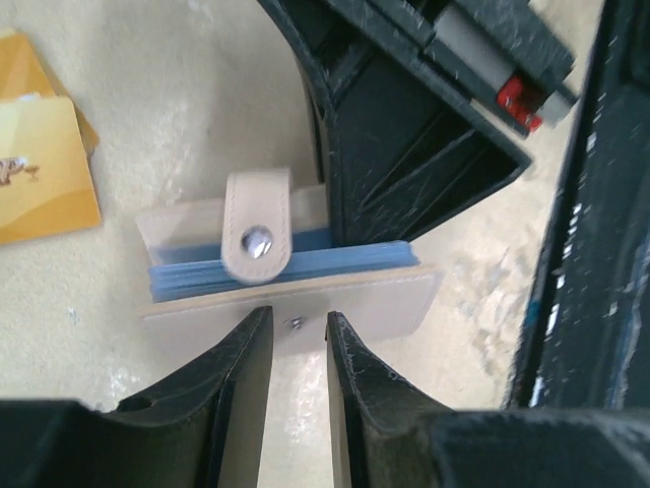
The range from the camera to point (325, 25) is 4 in.
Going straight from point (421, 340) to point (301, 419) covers 3 in.
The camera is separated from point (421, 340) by 10 in.
